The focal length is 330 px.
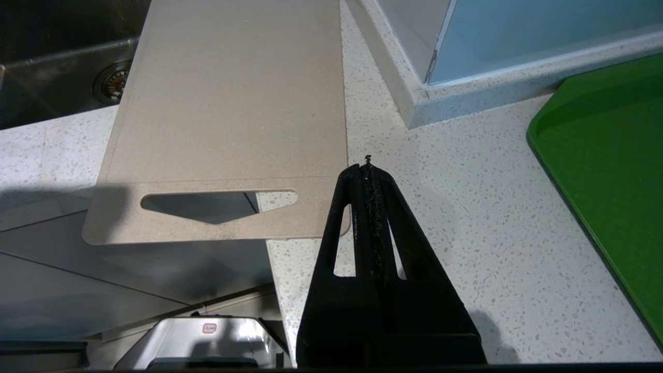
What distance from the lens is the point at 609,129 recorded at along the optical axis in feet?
1.220

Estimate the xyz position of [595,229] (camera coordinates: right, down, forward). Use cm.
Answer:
(24.9, 3.7, 30.7)

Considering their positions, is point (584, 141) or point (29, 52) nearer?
point (584, 141)

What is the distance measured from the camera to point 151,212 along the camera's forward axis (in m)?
0.317

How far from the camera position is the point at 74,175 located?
1.161 ft

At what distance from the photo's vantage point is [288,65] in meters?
0.407

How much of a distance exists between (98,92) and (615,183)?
843 millimetres

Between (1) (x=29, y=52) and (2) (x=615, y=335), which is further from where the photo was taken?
(1) (x=29, y=52)

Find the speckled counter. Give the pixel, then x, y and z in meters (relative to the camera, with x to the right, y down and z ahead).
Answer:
[465, 207], at (0.136, 0.017, 0.333)

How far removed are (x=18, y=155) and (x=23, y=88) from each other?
17.10 inches

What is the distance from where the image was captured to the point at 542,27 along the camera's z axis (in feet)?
0.997

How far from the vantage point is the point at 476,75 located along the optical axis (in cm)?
34.1

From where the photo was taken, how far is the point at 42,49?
26.34 inches

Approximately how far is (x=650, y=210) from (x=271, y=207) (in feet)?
1.246

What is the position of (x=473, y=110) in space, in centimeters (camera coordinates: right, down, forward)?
(16.2, -9.1, 37.4)

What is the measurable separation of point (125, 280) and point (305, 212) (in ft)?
1.826

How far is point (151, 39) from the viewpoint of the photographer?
0.428m

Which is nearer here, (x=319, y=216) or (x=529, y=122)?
(x=319, y=216)
